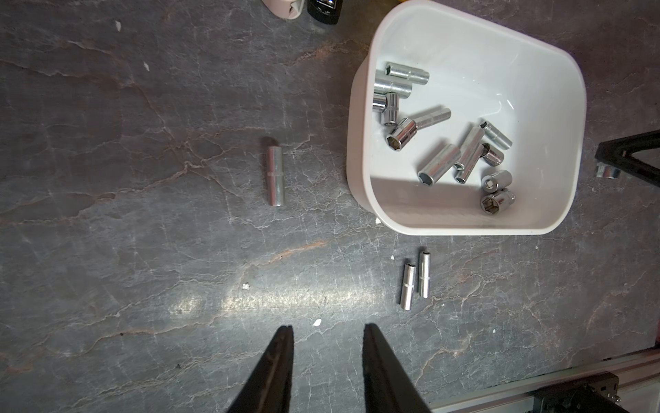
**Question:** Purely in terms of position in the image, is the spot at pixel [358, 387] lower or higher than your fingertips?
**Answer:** Lower

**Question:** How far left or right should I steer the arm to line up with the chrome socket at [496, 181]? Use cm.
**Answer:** Right: 19.8 centimeters

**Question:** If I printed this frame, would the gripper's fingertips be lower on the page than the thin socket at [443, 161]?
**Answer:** Yes

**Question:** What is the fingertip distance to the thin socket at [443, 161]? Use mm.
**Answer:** 214 millimeters

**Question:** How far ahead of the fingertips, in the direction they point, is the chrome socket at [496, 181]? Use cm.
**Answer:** 19.1 centimeters

